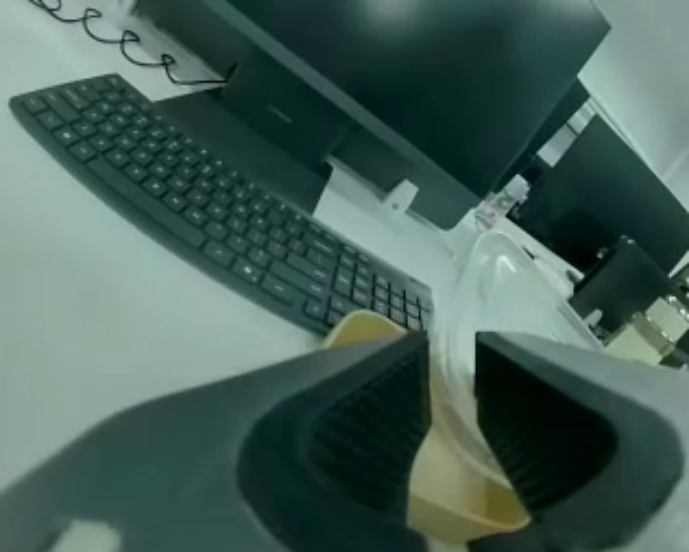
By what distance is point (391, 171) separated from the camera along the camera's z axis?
521 mm

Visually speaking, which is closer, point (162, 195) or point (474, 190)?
point (162, 195)

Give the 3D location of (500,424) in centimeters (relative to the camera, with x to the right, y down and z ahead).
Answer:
(4.5, 4.9, 9.8)

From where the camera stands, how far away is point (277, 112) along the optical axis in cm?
39.9

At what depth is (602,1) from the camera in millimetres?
1689

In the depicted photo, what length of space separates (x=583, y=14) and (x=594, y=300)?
66.3 cm

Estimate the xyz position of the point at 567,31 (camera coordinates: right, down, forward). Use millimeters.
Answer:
(254, -279, 251)

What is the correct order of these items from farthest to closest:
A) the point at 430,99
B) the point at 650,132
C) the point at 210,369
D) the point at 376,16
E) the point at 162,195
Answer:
the point at 650,132 > the point at 430,99 > the point at 376,16 > the point at 162,195 > the point at 210,369

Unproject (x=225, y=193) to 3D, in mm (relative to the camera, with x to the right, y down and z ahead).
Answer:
(-105, -67, 287)

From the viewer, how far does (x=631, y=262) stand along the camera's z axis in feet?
1.960

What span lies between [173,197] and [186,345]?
0.112 meters

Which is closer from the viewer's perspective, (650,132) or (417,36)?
(417,36)

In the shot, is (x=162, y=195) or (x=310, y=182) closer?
(x=162, y=195)

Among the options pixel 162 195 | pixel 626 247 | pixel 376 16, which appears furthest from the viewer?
pixel 626 247

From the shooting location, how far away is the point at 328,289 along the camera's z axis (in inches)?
11.50

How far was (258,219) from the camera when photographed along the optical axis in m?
0.293

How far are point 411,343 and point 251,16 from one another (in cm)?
34.6

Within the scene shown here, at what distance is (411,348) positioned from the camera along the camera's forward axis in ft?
0.337

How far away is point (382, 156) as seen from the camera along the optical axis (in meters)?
0.508

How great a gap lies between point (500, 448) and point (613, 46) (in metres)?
3.707

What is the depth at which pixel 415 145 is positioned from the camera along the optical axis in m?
0.337

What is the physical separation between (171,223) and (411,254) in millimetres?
320

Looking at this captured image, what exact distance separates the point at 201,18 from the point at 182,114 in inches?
8.50
